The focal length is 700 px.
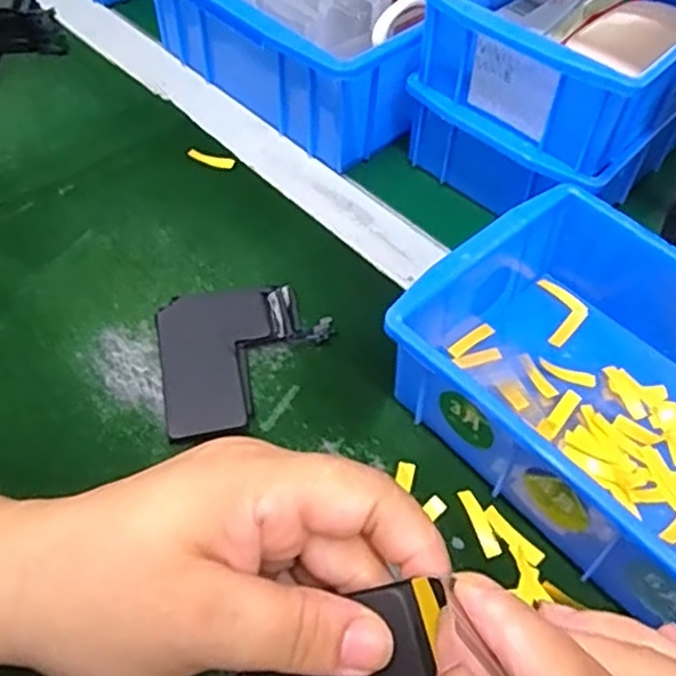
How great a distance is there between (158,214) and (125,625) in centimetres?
28.1

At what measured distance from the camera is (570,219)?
35.0cm

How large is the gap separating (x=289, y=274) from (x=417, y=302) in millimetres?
105

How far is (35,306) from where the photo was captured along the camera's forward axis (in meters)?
0.367

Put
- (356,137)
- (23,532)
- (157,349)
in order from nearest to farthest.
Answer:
(23,532), (157,349), (356,137)

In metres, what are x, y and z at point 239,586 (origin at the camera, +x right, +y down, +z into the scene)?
(-0.025, 0.062, 0.185)

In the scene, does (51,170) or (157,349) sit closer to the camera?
(157,349)

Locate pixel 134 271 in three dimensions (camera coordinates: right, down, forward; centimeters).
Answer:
(-11.2, -3.9, 38.5)

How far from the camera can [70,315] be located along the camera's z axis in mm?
364

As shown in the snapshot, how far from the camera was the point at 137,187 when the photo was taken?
0.425m

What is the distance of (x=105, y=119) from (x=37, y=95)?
0.192ft

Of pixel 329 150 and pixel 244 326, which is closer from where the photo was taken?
pixel 244 326

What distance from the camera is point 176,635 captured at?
175 millimetres

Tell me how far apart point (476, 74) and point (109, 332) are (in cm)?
23.7

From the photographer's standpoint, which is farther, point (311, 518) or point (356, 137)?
point (356, 137)

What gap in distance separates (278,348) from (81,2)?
0.386m

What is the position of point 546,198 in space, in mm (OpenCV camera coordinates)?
(102, -71, 336)

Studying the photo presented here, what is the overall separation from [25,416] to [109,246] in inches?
4.44

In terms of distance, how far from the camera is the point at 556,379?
34.0cm

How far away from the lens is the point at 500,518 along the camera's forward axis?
30.8 centimetres

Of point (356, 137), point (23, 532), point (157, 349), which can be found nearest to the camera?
point (23, 532)

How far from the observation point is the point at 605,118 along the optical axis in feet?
1.064

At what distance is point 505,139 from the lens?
37.4 centimetres
